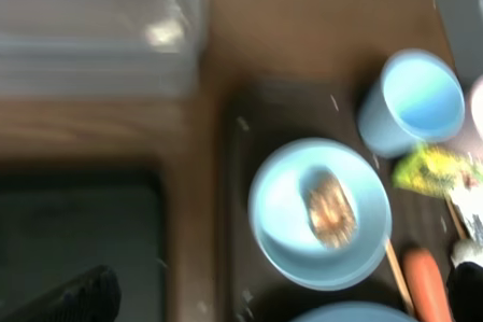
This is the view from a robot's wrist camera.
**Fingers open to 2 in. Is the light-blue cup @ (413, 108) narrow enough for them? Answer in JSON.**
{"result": false}

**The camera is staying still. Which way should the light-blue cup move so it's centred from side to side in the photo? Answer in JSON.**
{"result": "left"}

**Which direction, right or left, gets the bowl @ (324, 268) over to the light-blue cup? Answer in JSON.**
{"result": "right"}

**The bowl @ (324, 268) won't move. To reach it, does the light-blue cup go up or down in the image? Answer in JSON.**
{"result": "down"}

